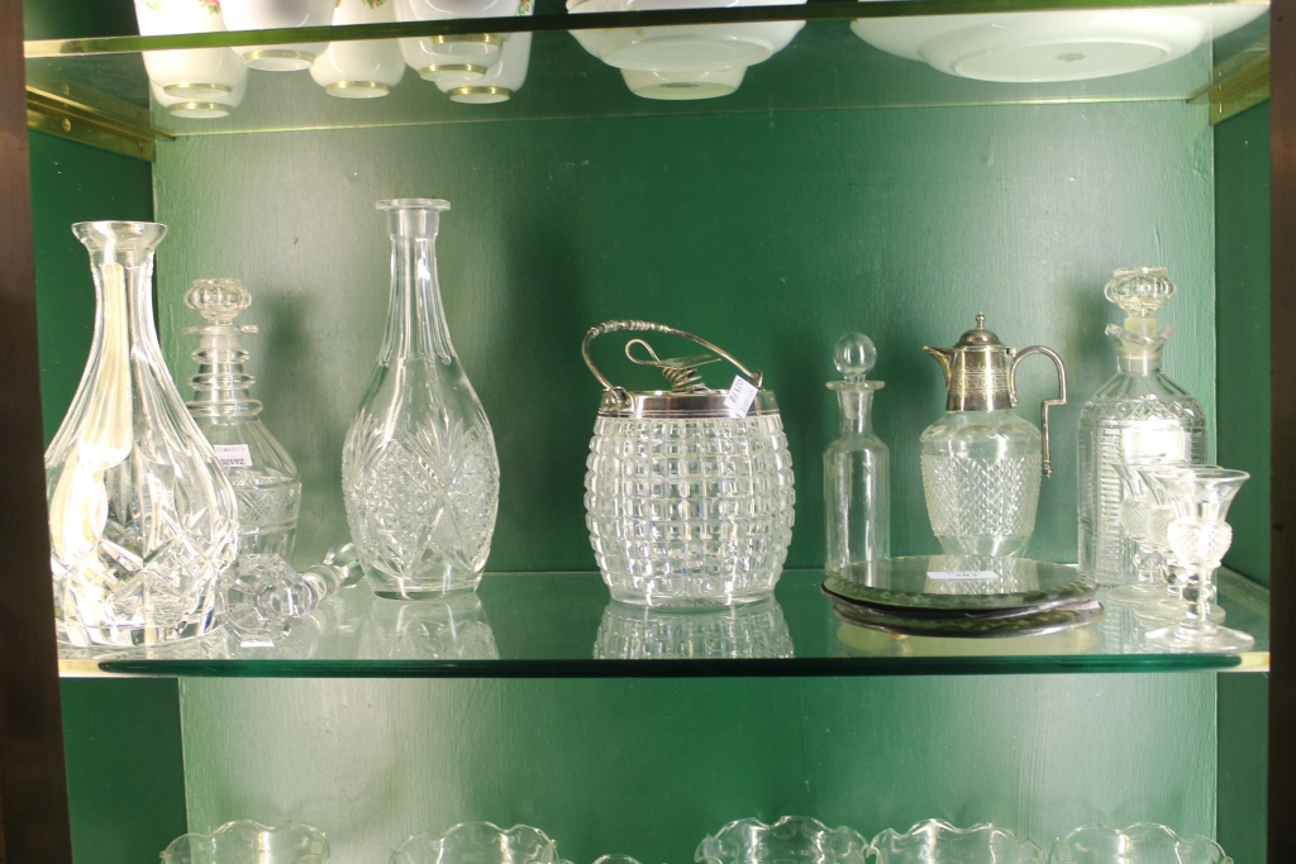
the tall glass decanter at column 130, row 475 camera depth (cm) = 119
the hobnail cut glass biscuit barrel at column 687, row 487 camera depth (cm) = 124
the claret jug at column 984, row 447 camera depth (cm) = 131
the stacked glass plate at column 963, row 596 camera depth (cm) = 117
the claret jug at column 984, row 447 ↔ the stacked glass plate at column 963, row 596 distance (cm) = 17
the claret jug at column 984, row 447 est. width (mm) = 91
